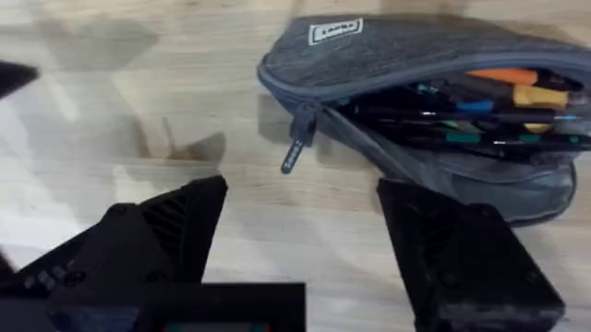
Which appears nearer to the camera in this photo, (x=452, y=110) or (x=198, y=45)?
(x=452, y=110)

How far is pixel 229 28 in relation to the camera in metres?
0.288

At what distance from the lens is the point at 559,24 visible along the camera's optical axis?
236mm

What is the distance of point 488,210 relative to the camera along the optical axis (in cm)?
14.0

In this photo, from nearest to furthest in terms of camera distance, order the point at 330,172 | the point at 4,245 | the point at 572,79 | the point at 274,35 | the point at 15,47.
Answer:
the point at 572,79, the point at 274,35, the point at 330,172, the point at 15,47, the point at 4,245

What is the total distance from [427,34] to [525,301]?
14.9 cm

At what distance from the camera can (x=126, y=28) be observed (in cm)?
30.8

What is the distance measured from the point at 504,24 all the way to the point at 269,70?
0.569ft

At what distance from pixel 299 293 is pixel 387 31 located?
0.171 meters

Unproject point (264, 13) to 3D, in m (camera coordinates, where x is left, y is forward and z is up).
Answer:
(0.029, 0.277, 0.121)

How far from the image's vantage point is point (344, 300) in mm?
373

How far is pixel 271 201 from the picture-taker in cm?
34.4

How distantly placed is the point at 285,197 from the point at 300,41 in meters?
0.160

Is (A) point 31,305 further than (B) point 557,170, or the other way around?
(B) point 557,170

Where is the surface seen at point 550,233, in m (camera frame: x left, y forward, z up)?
(-0.219, 0.294, -0.064)

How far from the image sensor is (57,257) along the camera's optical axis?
0.214m

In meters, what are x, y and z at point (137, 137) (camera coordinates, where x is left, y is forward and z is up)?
(0.169, 0.350, 0.024)

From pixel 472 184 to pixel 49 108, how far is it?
0.417m

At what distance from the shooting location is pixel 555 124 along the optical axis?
225 millimetres

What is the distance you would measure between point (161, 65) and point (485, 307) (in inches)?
12.29

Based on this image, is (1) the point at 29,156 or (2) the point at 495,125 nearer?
(2) the point at 495,125

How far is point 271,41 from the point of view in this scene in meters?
0.284

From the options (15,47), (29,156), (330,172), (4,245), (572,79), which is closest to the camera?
(572,79)
